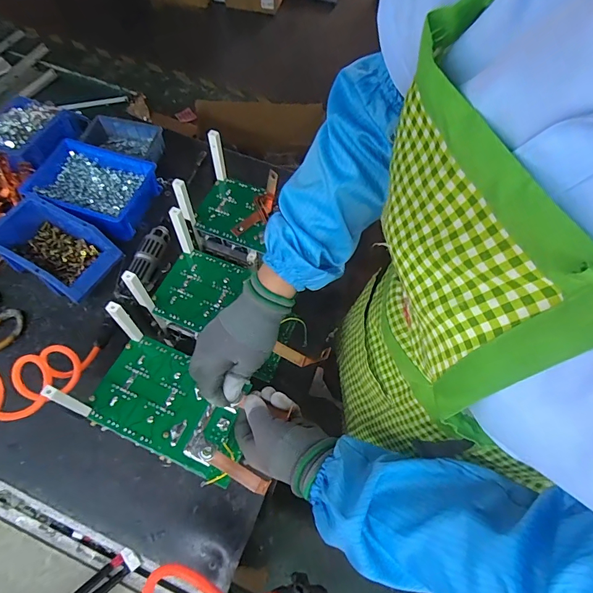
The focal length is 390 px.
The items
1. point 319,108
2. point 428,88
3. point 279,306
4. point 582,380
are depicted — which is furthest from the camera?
point 319,108

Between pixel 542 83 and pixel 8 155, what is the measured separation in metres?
0.821

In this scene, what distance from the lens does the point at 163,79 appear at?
194.9 cm

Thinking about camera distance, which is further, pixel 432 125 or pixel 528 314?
pixel 432 125

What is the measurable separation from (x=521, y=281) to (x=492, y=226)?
29 mm

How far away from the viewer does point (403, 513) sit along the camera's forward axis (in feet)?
1.029

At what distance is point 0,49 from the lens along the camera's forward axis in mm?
896

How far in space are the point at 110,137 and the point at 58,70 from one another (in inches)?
10.62

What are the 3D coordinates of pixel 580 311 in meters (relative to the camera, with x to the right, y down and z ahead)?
(0.115, 0.006, 0.156)

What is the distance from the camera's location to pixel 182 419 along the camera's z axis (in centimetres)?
44.4

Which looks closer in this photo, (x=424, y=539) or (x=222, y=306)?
(x=424, y=539)

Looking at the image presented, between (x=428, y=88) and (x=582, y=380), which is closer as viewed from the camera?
(x=582, y=380)

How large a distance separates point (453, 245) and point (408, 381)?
0.708 feet

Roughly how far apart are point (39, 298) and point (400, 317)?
1.972 ft

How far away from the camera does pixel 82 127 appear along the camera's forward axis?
771 mm

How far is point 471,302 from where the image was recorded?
0.661 ft

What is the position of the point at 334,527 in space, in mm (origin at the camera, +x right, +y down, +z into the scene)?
(31, 187, 313)

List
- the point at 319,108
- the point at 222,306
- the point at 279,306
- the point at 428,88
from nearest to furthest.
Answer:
the point at 428,88
the point at 279,306
the point at 222,306
the point at 319,108

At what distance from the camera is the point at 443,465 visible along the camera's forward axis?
0.333 m

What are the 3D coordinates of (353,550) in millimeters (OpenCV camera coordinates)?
(46, 205, 313)

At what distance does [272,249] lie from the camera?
402mm

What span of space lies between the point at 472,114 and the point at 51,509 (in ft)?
2.117

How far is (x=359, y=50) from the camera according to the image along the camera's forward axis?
244.1 cm
